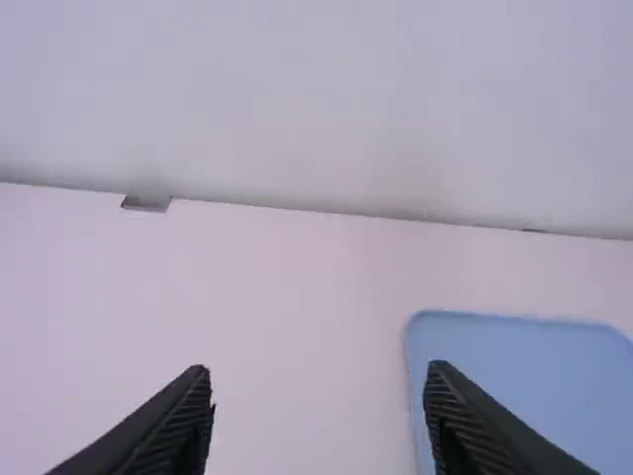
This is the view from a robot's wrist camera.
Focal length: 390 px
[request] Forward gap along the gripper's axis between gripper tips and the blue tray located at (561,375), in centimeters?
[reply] 24.2 centimeters
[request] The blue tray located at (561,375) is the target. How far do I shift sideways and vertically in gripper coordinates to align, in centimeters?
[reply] right by 26.2 centimeters, down by 23.9 centimeters
